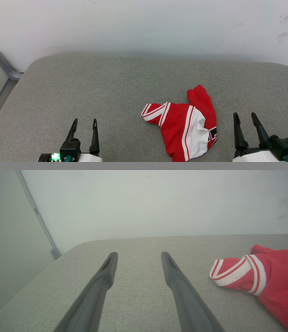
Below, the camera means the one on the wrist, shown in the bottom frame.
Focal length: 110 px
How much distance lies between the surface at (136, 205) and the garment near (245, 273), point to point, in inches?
22.2 inches
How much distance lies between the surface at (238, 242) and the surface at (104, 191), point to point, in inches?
26.0 inches
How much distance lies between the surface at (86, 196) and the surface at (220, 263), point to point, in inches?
27.8 inches
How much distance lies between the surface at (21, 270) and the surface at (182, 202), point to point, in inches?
38.3 inches
